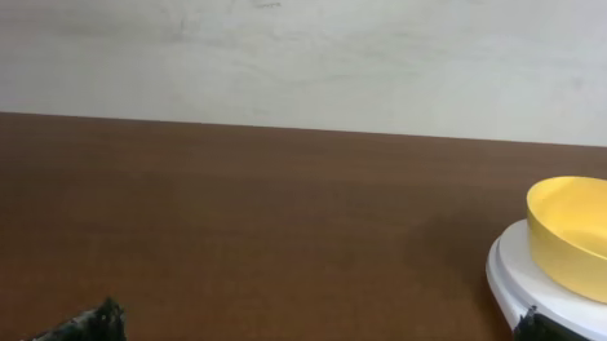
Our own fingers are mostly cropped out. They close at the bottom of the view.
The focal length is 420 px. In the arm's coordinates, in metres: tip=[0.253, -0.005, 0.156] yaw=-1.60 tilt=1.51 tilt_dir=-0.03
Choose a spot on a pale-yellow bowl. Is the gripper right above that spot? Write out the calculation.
Pale-yellow bowl: at (599, 221)
Spot straight below the gripper: below the image
Error right in the image: about 0.239 m
Error up in the image: about 0.227 m
Image right, in the arm's axes = (cos(yaw), sin(yaw)) = (cos(-1.60), sin(-1.60)) = (-0.029, -1.000)
Image up, in the arm's axes = (-sin(yaw), cos(yaw)) = (1.000, -0.029)
Move = error right * image right + error up * image up = 0.239 * (-0.029, -1.000) + 0.227 * (1.000, -0.029) = (0.220, -0.246) m
Goal = tip + move = (0.253, -0.005) + (0.220, -0.246) = (0.473, -0.251) m
Length of the move = sqrt(0.220^2 + (-0.246)^2) = 0.330 m
Lined up (within 0.02 m)? 0.330 >= 0.02, so no
